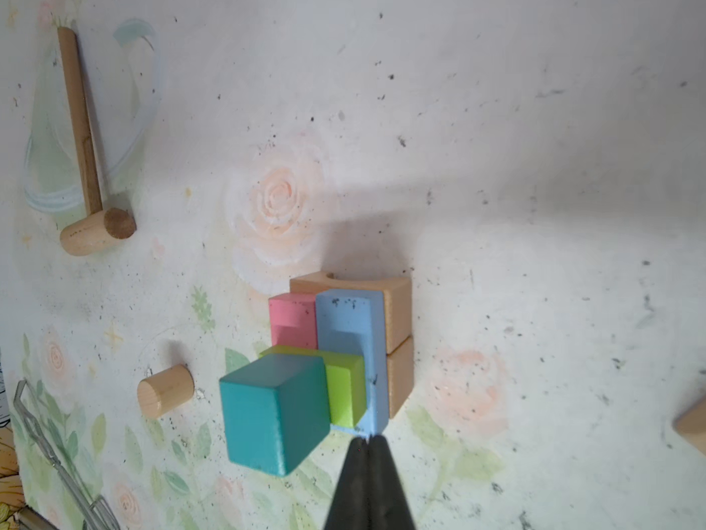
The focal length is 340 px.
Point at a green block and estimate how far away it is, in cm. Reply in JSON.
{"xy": [346, 387], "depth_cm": 13.7}
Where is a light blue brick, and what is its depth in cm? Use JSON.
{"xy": [349, 335], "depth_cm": 14.8}
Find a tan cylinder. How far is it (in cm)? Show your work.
Pixel: (165, 391)
Edge pixels: (157, 372), (174, 408)
Apparent span = √((174 − 157)² + (408 − 372)²) = 40 px
Actual span ≈ 2.9 cm
Depth = focal length × actual span / apparent span = 340 × 2.9 / 40 = 24.6 cm
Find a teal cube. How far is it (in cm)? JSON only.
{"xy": [274, 410], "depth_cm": 11.4}
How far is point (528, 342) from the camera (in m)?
0.158
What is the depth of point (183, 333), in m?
0.277
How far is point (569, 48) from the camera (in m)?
0.137
